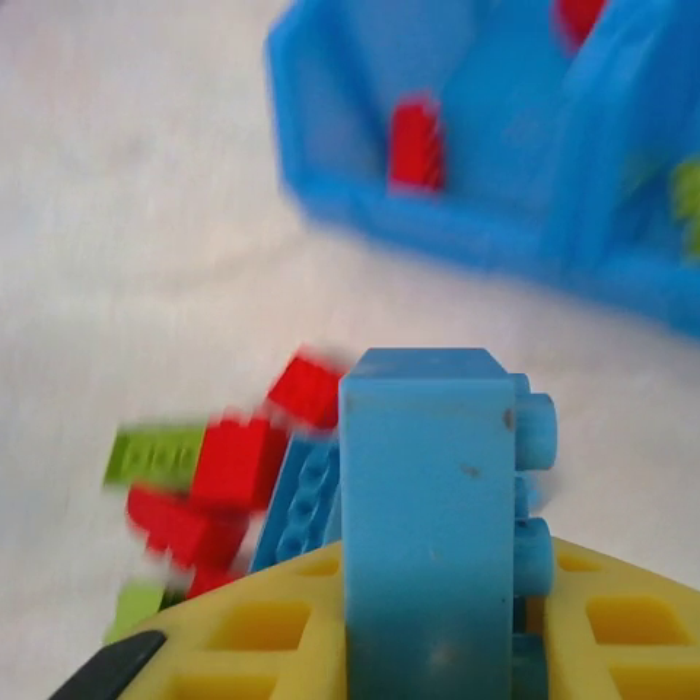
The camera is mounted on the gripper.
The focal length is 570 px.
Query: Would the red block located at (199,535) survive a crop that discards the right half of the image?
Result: yes
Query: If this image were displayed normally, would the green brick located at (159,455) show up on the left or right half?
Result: left
